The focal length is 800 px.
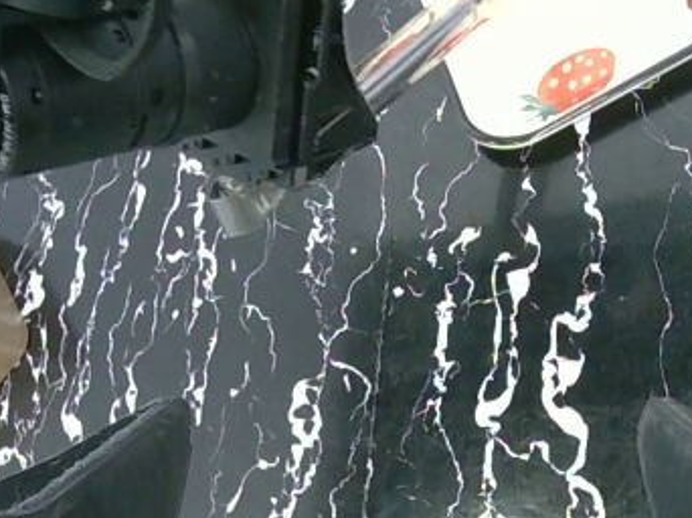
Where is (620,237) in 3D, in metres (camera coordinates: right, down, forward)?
(0.152, -0.012, 0.429)

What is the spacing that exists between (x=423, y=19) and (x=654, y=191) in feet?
0.513

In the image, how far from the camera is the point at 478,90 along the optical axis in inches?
19.92

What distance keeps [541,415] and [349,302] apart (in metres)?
0.153

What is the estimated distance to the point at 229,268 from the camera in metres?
0.585

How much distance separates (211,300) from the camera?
584 mm

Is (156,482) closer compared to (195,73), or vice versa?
(156,482)

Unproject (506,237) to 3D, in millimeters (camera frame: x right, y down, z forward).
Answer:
(96, -12, 469)

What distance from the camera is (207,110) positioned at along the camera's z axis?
308 mm

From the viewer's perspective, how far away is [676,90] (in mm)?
443

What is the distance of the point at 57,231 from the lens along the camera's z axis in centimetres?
71.6

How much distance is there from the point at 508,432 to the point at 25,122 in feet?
0.944

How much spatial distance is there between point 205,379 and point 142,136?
11.80 inches

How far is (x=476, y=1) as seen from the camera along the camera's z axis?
1.389ft

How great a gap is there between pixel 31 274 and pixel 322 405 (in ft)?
1.129

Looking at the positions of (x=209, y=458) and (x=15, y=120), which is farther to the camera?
(x=209, y=458)

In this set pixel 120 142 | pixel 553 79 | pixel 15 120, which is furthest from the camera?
pixel 553 79

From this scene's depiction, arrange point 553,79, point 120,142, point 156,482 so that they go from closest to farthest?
point 156,482 → point 120,142 → point 553,79

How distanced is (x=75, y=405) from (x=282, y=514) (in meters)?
0.222

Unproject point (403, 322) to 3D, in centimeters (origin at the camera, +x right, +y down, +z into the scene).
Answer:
(3.6, 4.0, 48.8)

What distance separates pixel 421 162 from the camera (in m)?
0.524

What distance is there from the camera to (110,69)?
260 millimetres

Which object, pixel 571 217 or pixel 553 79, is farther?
pixel 553 79
